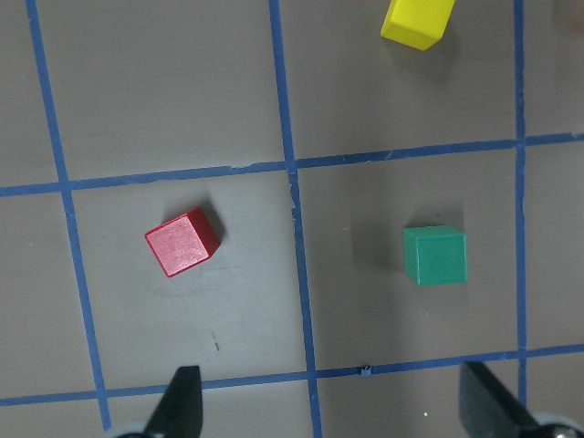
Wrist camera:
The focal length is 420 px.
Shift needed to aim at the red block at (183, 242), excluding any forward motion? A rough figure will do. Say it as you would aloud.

left by five inches; up by zero inches

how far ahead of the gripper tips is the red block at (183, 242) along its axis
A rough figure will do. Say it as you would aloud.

nine inches

